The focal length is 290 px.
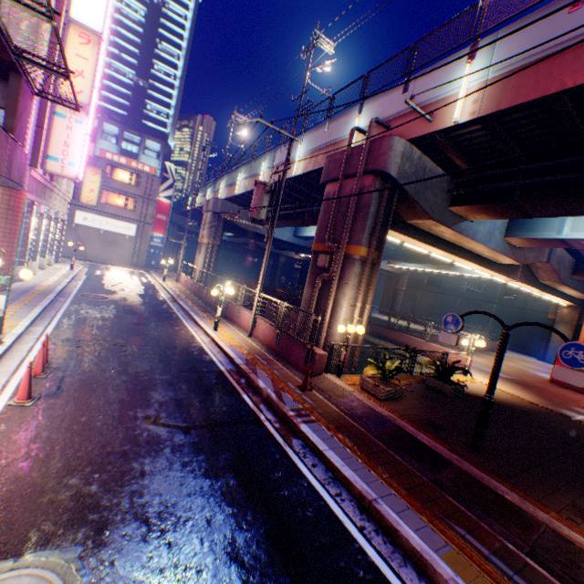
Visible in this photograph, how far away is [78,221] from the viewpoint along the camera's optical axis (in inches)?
1312

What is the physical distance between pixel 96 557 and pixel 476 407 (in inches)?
460

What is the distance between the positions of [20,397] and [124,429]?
2220 millimetres

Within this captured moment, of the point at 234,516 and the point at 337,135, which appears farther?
the point at 337,135

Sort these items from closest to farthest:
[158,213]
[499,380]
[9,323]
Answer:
[9,323]
[499,380]
[158,213]

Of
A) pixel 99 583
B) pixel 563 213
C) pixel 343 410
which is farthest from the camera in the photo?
pixel 563 213

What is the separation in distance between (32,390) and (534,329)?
51.5 m

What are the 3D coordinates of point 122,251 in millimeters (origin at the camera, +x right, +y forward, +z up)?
(-20996, 36219, 5037)

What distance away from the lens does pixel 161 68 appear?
58.4 metres

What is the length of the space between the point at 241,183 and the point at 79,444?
78.7 ft

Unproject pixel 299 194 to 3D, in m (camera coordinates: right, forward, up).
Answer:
(0.58, 21.94, 7.30)

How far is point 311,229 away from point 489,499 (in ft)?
91.8

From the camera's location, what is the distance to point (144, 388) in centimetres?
754

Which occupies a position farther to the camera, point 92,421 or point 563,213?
point 563,213

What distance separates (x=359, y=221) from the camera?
451 inches

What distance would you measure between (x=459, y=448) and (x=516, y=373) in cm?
1665

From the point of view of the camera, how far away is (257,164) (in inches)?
909

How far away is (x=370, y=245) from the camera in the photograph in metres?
11.4

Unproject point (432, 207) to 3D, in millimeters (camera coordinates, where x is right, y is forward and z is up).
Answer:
(5975, 12375, 3577)

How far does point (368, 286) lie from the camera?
39.7 feet

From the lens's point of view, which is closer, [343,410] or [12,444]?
[12,444]

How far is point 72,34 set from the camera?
13461 mm

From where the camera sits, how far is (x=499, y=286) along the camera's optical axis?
146 ft
